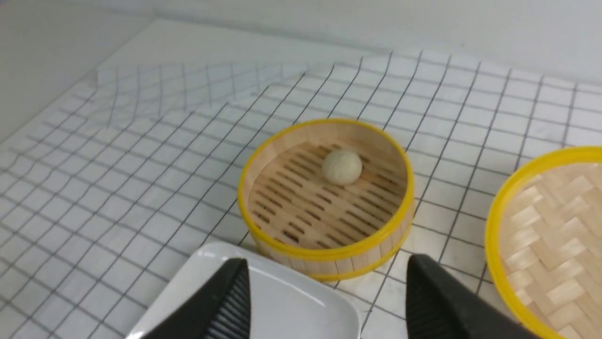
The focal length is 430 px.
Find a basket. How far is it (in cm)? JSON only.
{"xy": [329, 229], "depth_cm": 52.3}
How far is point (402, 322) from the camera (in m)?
0.461
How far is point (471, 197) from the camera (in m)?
0.549
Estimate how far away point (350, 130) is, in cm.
60.1
